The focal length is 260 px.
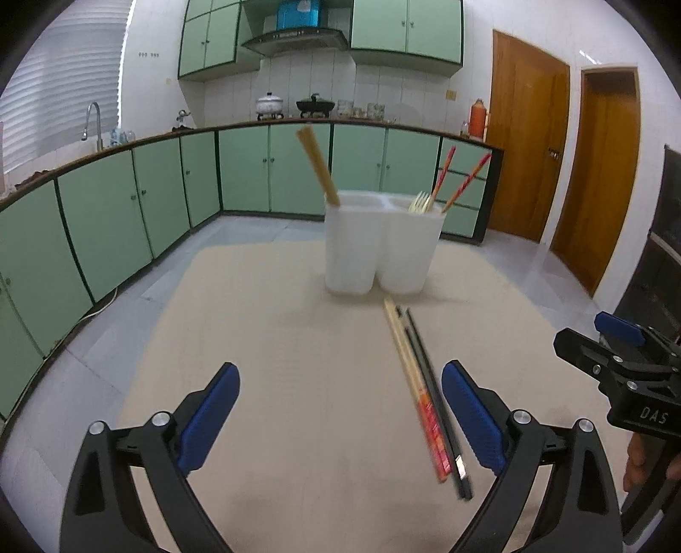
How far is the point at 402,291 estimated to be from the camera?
13.96 inches

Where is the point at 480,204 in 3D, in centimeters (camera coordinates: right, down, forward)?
(99.2, -60.2, 158.7)

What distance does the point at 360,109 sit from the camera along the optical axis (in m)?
1.553

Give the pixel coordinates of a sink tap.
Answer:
(98, 125)

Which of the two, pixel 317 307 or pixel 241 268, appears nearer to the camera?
pixel 317 307

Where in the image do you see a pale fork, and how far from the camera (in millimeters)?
(419, 202), 337 millimeters

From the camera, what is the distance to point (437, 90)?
158.3 centimetres

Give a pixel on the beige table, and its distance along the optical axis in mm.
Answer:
(277, 340), 272 mm

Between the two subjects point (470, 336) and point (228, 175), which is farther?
point (228, 175)

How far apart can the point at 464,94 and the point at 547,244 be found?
1.656 metres

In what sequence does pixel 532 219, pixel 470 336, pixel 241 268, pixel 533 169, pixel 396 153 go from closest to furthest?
1. pixel 470 336
2. pixel 241 268
3. pixel 396 153
4. pixel 533 169
5. pixel 532 219

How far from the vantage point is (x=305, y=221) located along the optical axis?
1918mm

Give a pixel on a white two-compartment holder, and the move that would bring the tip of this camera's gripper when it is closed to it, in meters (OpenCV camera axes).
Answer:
[383,251], offset (0.054, -0.082, 0.192)

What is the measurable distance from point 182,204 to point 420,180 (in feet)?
5.326

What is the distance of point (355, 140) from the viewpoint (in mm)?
1525

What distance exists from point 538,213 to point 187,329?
283.7 cm

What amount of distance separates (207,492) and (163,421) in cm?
13.8

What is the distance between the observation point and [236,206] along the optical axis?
1.962 metres

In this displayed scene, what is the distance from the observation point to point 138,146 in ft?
3.068

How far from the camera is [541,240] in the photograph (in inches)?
82.34

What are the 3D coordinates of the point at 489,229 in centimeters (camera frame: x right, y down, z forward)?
(144.0, -58.4, 218.0)
